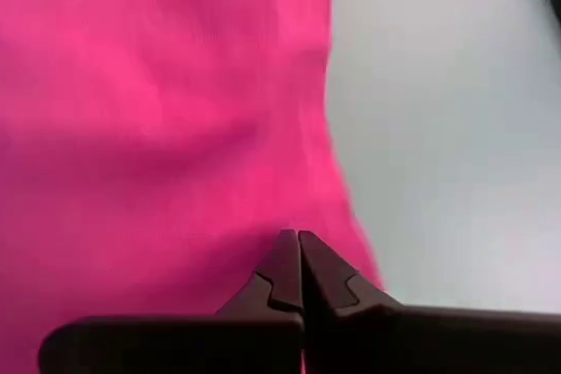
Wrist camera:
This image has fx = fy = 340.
- Teleop check: in the wrist view, should I jog up or down to line up with the towel at <121, 156>, and how far?
[A] down by 2.8 centimeters
[B] up by 2.8 centimeters
- B
- Along the gripper's pointing direction, how far is the fingertip plane from the towel at <121, 156> in cm?
- 0.7 centimeters
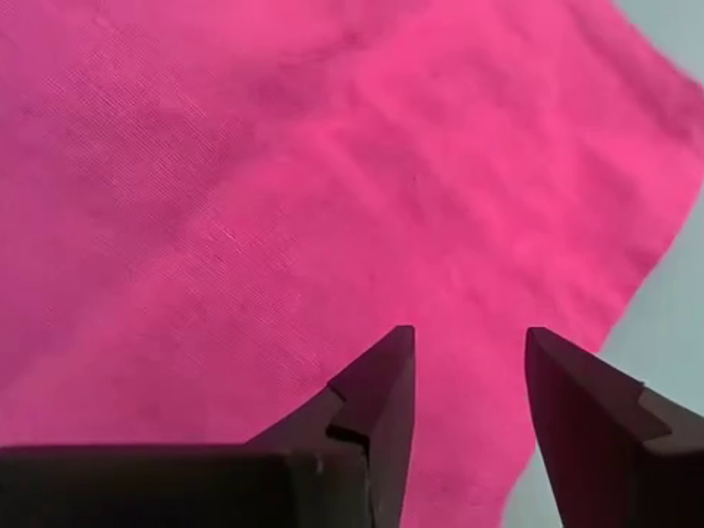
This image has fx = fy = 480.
- Teleop check: in the wrist view, should I jog up or down to line up with the cloth at <242, 191>, and how far?
[A] up by 3.0 centimeters
[B] down by 3.0 centimeters
- A
- Along the gripper's pointing direction, how far is the fingertip plane from the cloth at <242, 191>?
[A] 4.5 centimeters
[B] 2.5 centimeters
- B
